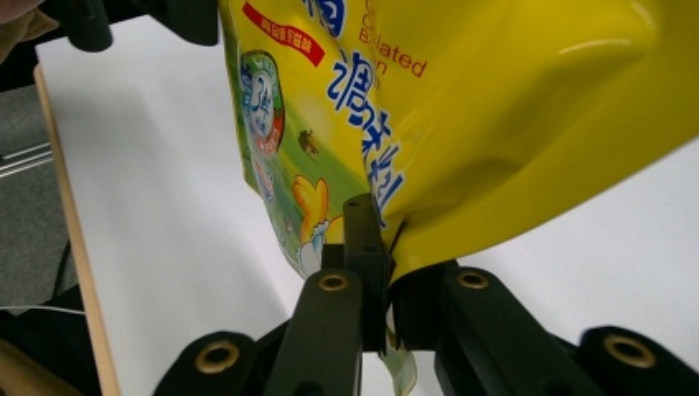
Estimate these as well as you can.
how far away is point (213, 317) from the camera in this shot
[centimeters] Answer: 23 centimeters
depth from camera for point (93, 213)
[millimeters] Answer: 264 millimeters
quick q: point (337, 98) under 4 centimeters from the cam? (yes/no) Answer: no
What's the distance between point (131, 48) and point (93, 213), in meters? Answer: 0.19 meters
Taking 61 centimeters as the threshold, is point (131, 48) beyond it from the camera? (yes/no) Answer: no
